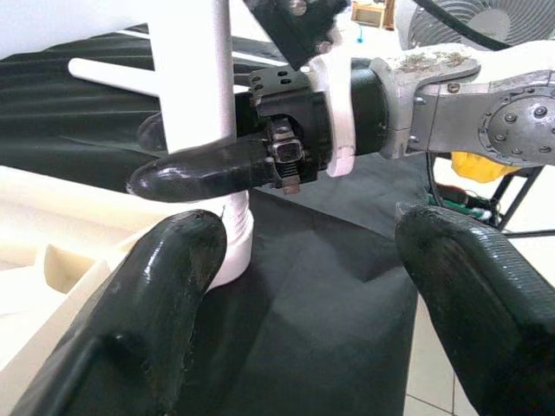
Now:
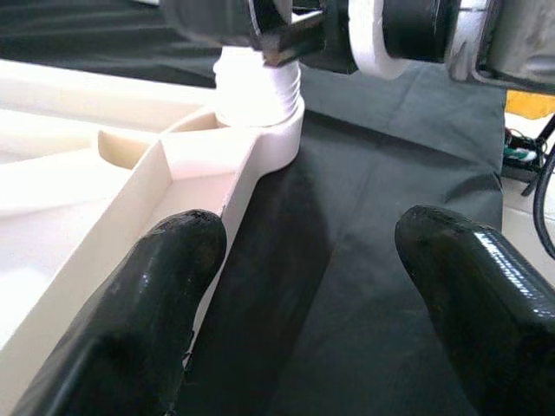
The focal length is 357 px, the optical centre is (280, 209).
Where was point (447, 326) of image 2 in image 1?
on the gripper
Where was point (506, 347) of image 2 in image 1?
on the gripper
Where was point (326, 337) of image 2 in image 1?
out of view
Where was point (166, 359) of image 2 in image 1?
on the gripper
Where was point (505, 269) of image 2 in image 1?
on the gripper
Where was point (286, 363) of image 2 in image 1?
out of view
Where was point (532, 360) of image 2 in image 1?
on the gripper
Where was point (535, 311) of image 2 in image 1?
on the gripper
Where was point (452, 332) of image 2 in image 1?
on the gripper
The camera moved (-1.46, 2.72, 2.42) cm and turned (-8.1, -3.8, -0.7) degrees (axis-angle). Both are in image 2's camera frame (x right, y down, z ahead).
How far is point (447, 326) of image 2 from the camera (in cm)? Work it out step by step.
Same point in image 1: it moves with the camera, so can't triangulate
Depth by eye ≈ 7.5 cm
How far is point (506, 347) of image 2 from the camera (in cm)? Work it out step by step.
Same point in image 1: it moves with the camera, so can't triangulate
Depth by eye ≈ 5.9 cm
